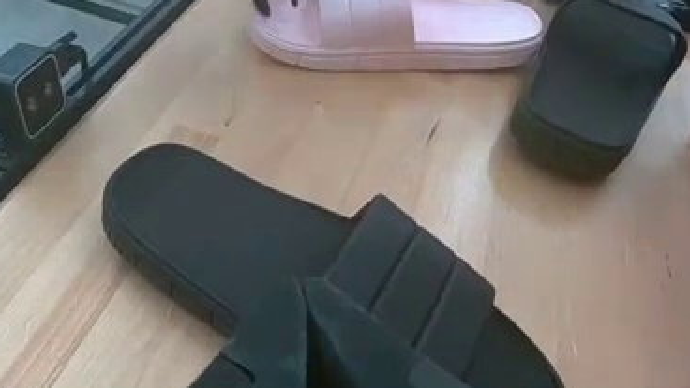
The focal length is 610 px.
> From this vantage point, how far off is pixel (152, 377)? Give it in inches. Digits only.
11.2
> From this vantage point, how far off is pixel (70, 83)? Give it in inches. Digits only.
15.5
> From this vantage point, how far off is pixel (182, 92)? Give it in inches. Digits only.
17.5
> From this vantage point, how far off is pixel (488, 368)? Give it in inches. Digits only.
11.7
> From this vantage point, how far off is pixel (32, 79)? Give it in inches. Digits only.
13.6
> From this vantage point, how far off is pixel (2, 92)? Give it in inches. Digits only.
13.1
